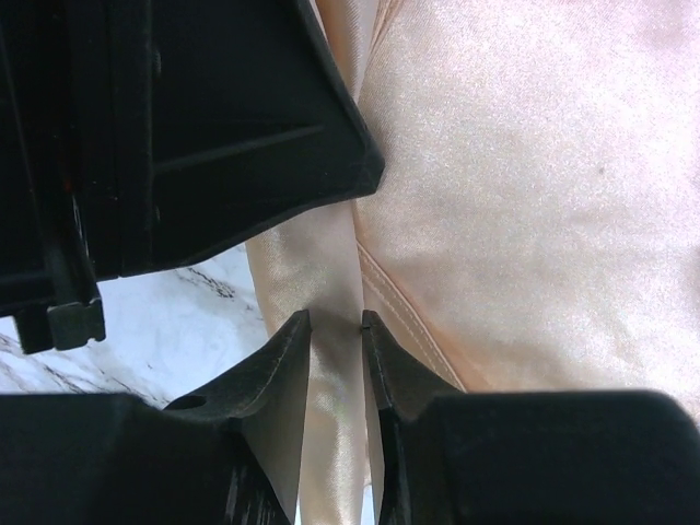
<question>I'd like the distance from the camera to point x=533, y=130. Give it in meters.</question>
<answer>Close to 0.13 meters.</answer>
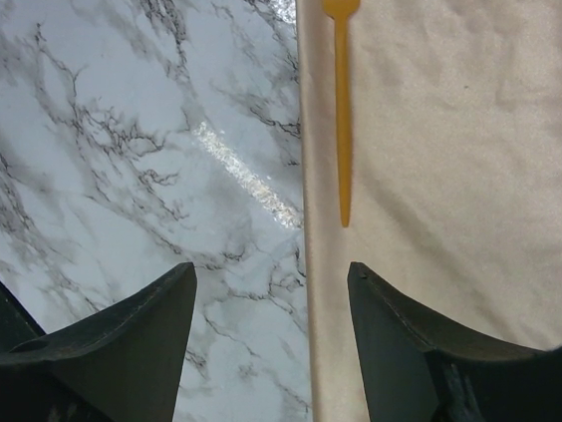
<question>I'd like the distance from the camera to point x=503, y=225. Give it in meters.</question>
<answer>Close to 0.23 meters.</answer>
